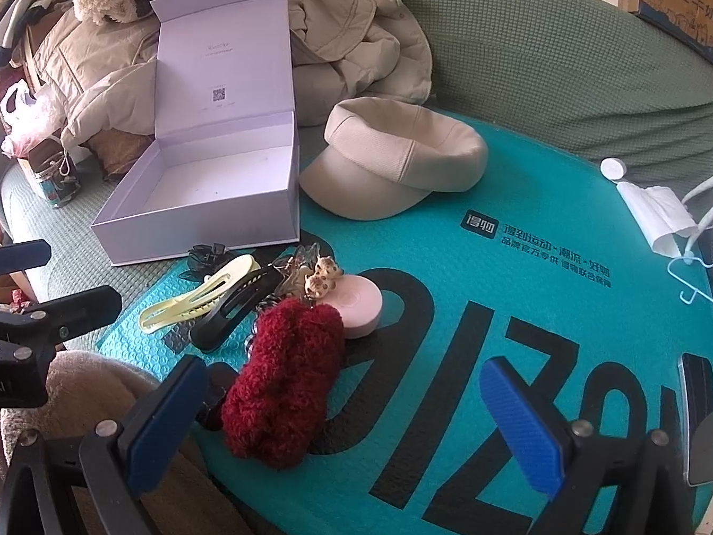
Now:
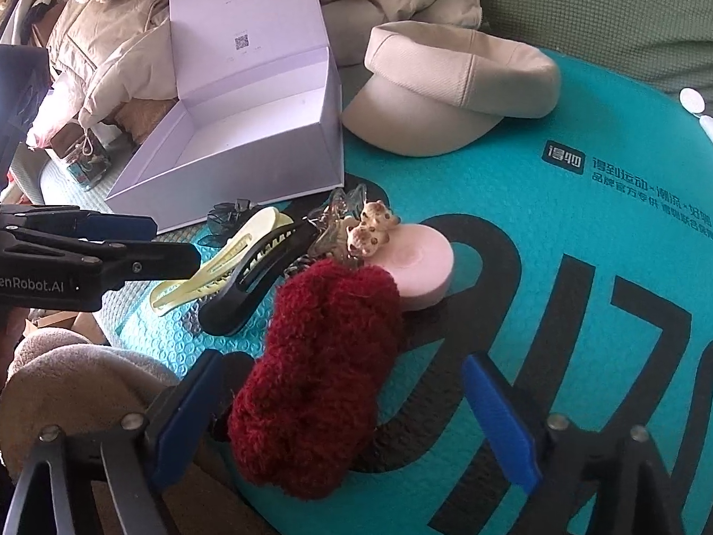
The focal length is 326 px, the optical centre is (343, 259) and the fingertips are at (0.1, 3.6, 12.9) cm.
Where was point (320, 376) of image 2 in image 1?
[292, 374]
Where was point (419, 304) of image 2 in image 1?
[355, 333]
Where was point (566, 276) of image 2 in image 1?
[469, 317]
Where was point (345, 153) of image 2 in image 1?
[301, 211]
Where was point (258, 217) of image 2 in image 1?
[236, 261]
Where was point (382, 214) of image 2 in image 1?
[331, 267]
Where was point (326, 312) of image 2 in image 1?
[295, 332]
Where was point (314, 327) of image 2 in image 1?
[287, 342]
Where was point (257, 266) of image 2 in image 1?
[235, 299]
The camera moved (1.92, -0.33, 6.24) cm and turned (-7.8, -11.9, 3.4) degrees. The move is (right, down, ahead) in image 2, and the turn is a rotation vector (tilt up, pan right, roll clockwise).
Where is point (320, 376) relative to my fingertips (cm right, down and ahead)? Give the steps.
Same point in image 1: (292, 374)
Lens distortion: small
Without the rotation = (292, 374) rotated by (7.8, 11.9, -3.4) degrees = (366, 326)
Disparity in y = 326 − 376 = -50 px
Pixels from centre = 326 − 259 = 67 px
Depth = (focal length × move down − pixels from centre × move ahead) / disparity = (326 × (-0.33) − 67 × 6.24) / (-50) = (-107.58 − 418.08) / (-50) = -525.66 / (-50) = 10.5 cm
Right of the camera = (x − centre x) × depth / focal length = (320 − 343) × 10.5 / 326 = -0.7 cm
Down from the camera = (y − centre y) × depth / focal length = (376 − 259) × 10.5 / 326 = 3.8 cm
From the fingertips = (right, down, depth) − fingertips = (-0.7, 3.8, 10.5) − (0.1, 3.6, 12.9) = (-0.8, 0.2, -2.4) cm
Between the fingers? yes
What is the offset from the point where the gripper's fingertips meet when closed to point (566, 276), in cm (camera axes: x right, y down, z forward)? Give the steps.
Same point in image 1: (469, 317)
Lens distortion: too large to triangulate
Estimated depth ≈ 16.2 cm
Right of the camera ≈ 13.3 cm
Down from the camera ≈ 1.0 cm
From the fingertips = (right, down, depth) − fingertips = (13.3, 1.0, 16.2) − (0.1, 3.6, 12.9) = (13.2, -2.6, 3.3) cm
Between the fingers? no
